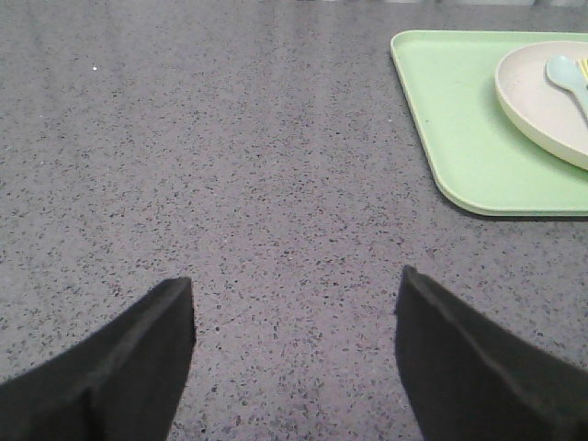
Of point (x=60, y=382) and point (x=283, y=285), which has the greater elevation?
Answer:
point (x=60, y=382)
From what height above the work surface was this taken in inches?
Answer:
9
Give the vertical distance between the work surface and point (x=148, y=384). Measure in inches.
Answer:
6
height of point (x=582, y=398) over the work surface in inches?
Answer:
7
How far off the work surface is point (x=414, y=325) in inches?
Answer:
5
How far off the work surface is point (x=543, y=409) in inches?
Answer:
7
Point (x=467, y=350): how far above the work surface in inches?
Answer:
6
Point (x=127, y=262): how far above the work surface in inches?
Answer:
0
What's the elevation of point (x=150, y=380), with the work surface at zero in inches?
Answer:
6
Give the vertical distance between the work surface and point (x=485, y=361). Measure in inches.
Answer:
6
